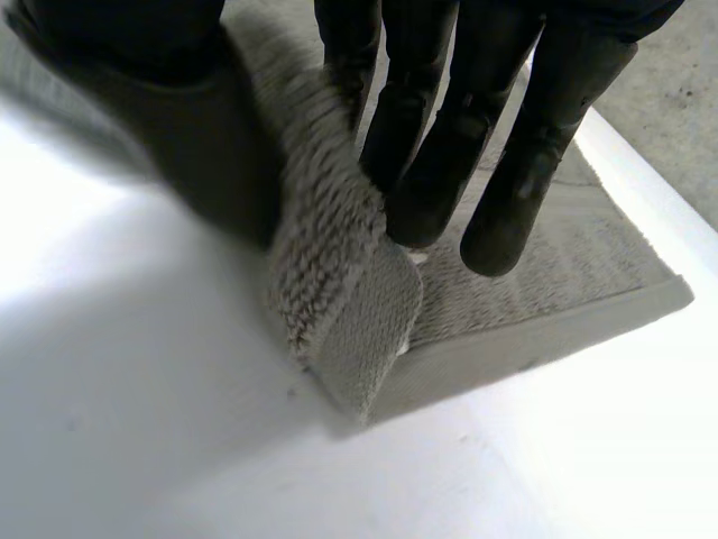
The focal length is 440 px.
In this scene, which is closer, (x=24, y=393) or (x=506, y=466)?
(x=24, y=393)

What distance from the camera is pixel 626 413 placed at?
196 millimetres

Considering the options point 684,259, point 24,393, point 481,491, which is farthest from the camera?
point 684,259

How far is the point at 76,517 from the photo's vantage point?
0.083 m

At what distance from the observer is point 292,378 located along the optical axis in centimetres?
12.1

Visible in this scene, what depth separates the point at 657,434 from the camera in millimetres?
199

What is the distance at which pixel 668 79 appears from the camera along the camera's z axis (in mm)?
515

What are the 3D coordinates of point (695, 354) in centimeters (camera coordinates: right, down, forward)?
(20.9, 5.4, 27.0)

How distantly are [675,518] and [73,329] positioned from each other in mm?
220

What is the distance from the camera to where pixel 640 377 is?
22.0 centimetres

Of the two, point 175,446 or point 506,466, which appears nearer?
point 175,446

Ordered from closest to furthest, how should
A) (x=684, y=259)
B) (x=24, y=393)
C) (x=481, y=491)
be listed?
(x=24, y=393)
(x=481, y=491)
(x=684, y=259)

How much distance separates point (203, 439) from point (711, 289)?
0.434 metres

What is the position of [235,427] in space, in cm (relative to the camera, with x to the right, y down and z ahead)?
(-2.9, 3.9, 10.7)

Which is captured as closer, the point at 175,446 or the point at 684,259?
the point at 175,446

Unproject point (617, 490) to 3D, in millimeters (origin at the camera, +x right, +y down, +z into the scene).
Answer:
(98, 84, 164)

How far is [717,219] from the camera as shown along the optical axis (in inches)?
20.41

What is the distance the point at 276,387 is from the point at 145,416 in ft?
0.107

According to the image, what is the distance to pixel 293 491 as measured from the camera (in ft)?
0.346

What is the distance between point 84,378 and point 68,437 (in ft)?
0.040

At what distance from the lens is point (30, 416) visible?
88mm

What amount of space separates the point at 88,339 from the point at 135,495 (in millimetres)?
36

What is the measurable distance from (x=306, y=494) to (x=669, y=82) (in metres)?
0.621
